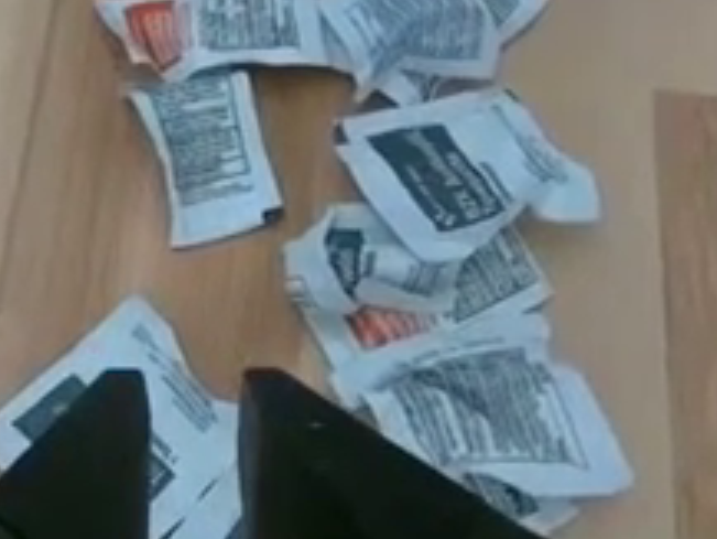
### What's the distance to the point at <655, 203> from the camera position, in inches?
11.7

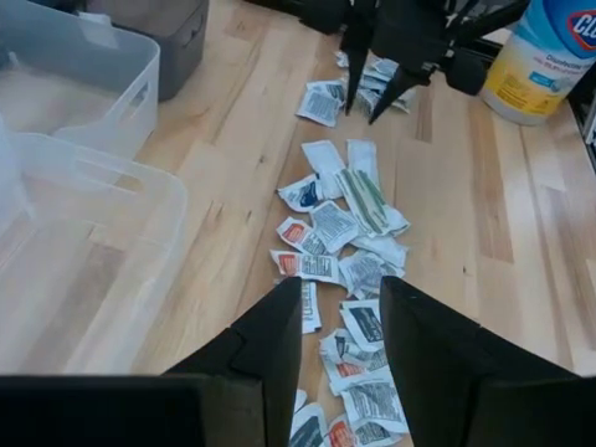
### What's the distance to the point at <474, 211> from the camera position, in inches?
17.3

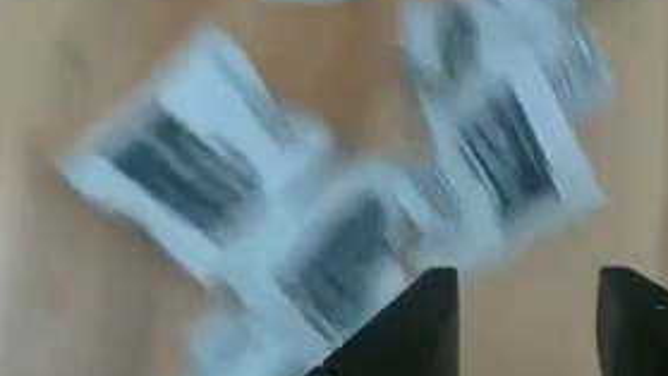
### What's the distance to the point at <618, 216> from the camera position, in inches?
8.5

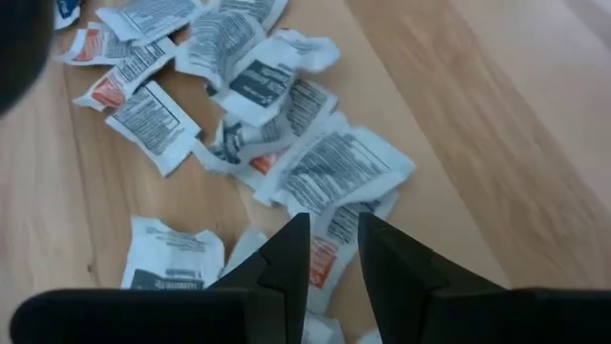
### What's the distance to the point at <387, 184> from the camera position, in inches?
4.9

